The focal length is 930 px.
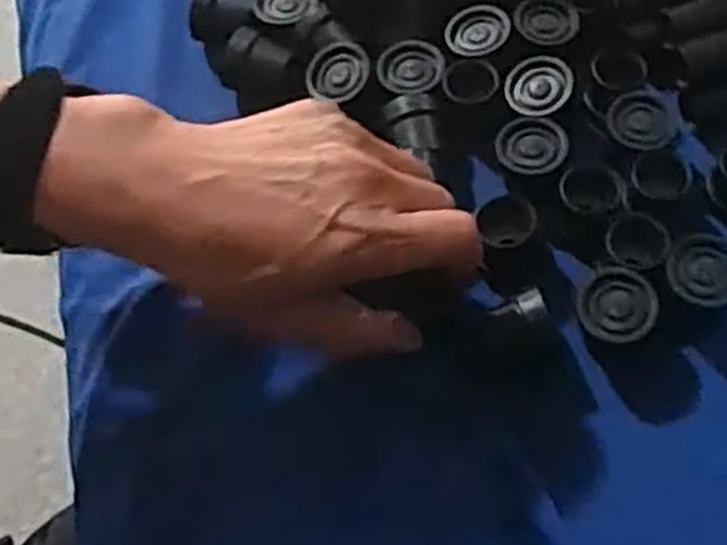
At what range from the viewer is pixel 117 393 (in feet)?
1.521

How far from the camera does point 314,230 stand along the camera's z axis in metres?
0.360

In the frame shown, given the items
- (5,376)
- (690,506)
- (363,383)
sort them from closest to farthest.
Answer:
(690,506) < (363,383) < (5,376)

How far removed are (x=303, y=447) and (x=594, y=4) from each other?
0.905 feet

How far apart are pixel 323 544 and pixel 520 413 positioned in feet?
0.325

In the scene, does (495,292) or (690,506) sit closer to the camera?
(690,506)

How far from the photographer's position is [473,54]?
48.8 centimetres

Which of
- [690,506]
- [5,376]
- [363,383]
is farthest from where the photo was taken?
[5,376]

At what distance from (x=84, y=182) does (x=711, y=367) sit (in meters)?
0.279

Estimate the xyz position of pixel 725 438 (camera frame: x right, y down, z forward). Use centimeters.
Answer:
(16.1, 7.4, 40.7)

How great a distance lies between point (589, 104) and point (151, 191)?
0.244 metres

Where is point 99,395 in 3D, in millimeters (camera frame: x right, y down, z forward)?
(-117, 53, 466)

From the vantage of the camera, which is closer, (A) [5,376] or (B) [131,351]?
(B) [131,351]

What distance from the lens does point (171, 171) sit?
36.7 centimetres

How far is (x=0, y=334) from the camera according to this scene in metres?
1.341

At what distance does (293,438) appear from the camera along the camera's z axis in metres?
0.447

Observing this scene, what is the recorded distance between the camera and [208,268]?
0.370m

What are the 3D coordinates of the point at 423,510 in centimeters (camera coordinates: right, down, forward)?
(2.8, 10.0, 41.9)

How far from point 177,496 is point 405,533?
4.02 inches

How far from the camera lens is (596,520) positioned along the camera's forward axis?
39.7 centimetres

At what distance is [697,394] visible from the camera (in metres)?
0.418

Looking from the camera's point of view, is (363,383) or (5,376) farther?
(5,376)

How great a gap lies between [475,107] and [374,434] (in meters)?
0.168
